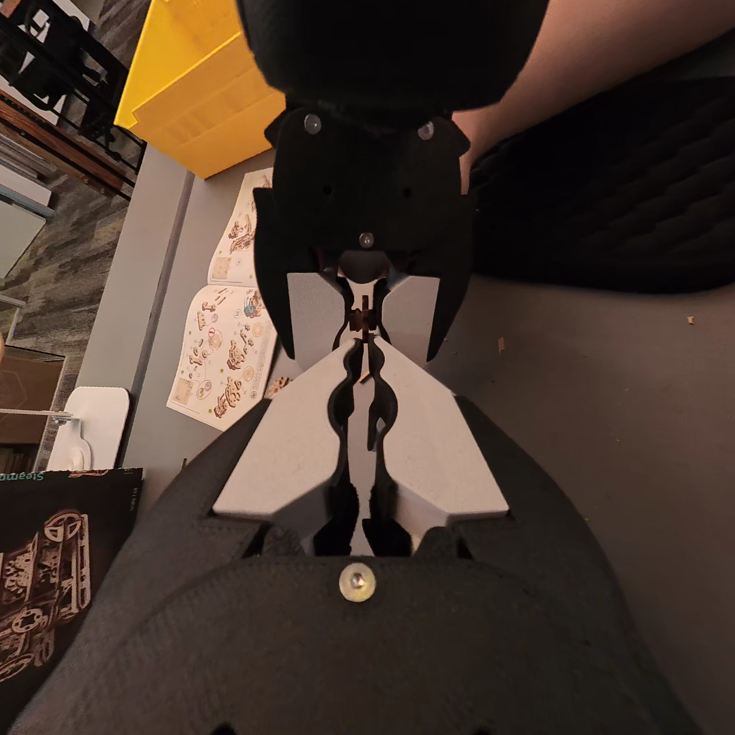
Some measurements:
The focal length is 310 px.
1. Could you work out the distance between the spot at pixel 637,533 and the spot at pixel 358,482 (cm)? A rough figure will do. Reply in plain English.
Around 16 cm, point to point.
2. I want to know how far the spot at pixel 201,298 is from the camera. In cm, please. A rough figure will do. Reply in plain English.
The spot at pixel 201,298 sits about 36 cm away.
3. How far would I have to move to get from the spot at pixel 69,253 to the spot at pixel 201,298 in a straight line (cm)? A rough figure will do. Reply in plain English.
Around 334 cm.
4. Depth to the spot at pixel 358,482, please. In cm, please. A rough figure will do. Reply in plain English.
23 cm.
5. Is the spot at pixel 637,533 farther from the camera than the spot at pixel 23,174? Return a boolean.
false
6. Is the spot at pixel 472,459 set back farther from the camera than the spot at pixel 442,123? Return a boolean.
false
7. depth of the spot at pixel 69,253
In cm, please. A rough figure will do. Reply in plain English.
Its depth is about 260 cm.
